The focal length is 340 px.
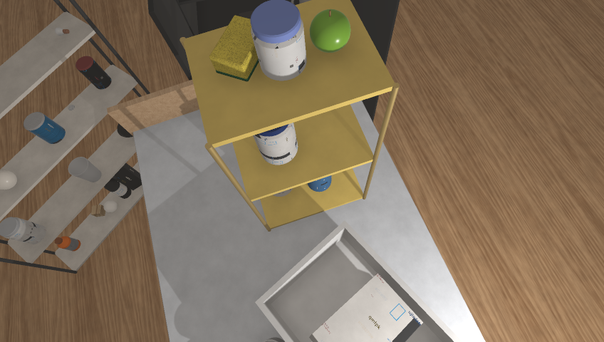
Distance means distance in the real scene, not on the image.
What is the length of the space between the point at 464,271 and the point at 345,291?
0.825 metres

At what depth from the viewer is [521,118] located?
176.2 centimetres

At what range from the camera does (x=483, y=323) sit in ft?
4.660

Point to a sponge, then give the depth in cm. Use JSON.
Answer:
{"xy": [236, 50], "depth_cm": 52.9}

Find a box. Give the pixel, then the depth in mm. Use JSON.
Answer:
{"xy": [370, 317], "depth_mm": 806}

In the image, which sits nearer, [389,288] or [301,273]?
[389,288]

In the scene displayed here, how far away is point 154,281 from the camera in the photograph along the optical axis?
1590mm

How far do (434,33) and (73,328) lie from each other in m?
2.392

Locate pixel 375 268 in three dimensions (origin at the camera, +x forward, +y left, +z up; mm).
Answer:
(919, -197, -259)

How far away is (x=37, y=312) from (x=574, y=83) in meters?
2.881

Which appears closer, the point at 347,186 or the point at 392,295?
the point at 392,295

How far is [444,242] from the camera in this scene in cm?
155.6

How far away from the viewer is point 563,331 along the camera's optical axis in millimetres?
1386

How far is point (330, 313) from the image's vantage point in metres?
0.918

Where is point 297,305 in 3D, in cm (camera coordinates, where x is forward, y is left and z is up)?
(93.3, 1.3, -36.4)

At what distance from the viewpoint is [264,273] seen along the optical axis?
3.196 ft

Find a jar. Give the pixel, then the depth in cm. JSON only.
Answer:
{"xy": [279, 39], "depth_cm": 46.5}

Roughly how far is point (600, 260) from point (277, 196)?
145.5 cm

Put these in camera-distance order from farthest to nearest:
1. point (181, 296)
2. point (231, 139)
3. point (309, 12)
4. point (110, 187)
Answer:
1. point (110, 187)
2. point (181, 296)
3. point (309, 12)
4. point (231, 139)

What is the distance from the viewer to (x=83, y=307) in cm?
156.9
